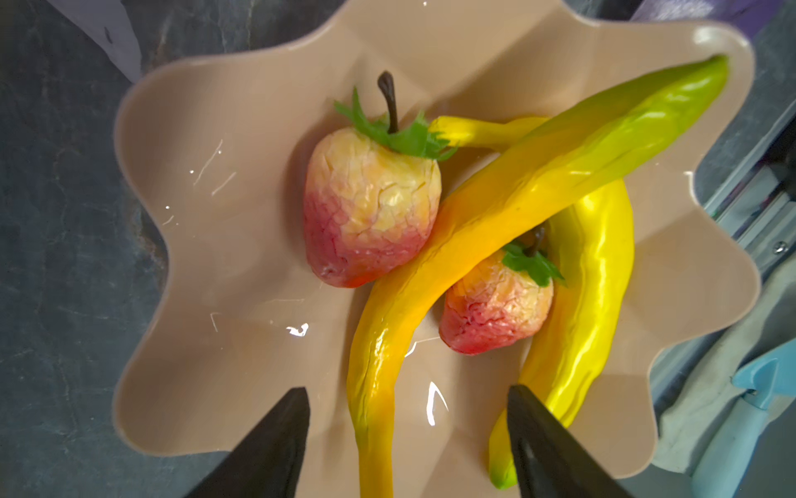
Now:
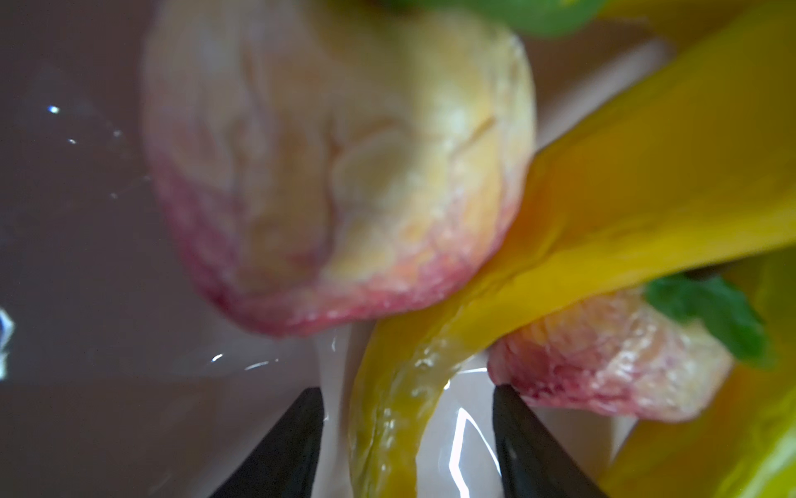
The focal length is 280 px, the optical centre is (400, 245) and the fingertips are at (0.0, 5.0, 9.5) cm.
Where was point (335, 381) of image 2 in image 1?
[337, 345]
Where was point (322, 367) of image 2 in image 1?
[331, 337]
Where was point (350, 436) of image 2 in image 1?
[350, 375]
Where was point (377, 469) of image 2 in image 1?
[369, 386]
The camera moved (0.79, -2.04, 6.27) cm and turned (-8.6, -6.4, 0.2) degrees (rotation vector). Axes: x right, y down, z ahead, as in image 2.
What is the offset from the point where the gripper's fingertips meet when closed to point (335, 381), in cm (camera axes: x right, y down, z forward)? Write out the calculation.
Match in image 1: (337, 345)
Lens distortion: small
With the camera's turn undone = (337, 345) rotated by (8.6, 6.4, -0.2) degrees = (371, 298)
Shift in y = 298 − 381 = -83 px
Pixels from centre = 298 − 245 = 53 px
Depth = (focal length × move down − pixels from centre × move ahead) / shift = (280 × (-2.04) − 53 × 6.27) / (-83) = (-571.2 − 332.31) / (-83) = -903.51 / (-83) = 10.9 cm
Right of the camera ≈ -2.5 cm
Down from the camera ≈ 5.0 cm
Offset = (right, down, depth) − fingertips = (-2.5, 5.0, 10.9) − (0.0, 5.0, 9.5) = (-2.5, 0.0, 1.4) cm
Would closing now pinch that exact spot? maybe
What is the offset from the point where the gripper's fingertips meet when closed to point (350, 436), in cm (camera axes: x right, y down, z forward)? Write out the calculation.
Match in image 1: (350, 375)
Lens distortion: small
With the camera's turn undone = (350, 375) rotated by (8.6, 6.4, -0.2) degrees = (384, 326)
Shift in y = 326 − 436 = -110 px
Pixels from centre = 326 − 245 = 81 px
Depth = (focal length × move down − pixels from centre × move ahead) / shift = (280 × (-2.04) − 81 × 6.27) / (-110) = (-571.2 − 507.87) / (-110) = -1079.07 / (-110) = 9.8 cm
Right of the camera ≈ -1.7 cm
Down from the camera ≈ 6.3 cm
Offset = (right, down, depth) − fingertips = (-1.7, 6.3, 9.8) − (0.0, 5.0, 9.5) = (-1.7, 1.3, 0.3) cm
Would closing now pinch that exact spot? maybe
